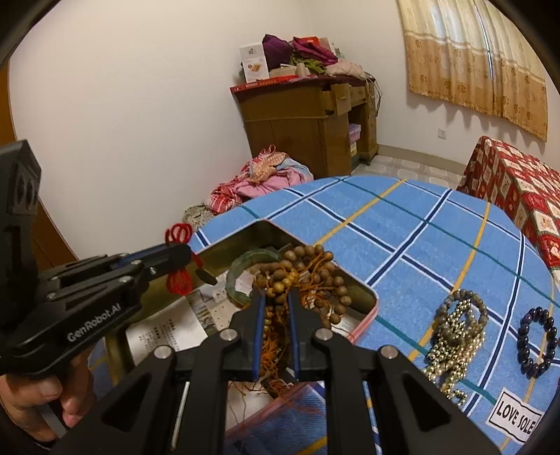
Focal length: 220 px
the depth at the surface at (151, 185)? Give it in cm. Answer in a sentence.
It's roughly 94.3 cm from the lens.

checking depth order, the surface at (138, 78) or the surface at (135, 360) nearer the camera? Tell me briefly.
The surface at (135, 360), it seems.

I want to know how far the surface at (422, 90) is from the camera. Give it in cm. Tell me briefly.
114.1 cm or so.

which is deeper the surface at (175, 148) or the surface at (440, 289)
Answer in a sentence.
The surface at (175, 148) is farther.

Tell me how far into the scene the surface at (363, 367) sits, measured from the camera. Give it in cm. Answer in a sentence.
Its depth is about 6.3 cm.

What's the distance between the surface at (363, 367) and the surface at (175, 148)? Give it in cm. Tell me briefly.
approx 118.4 cm

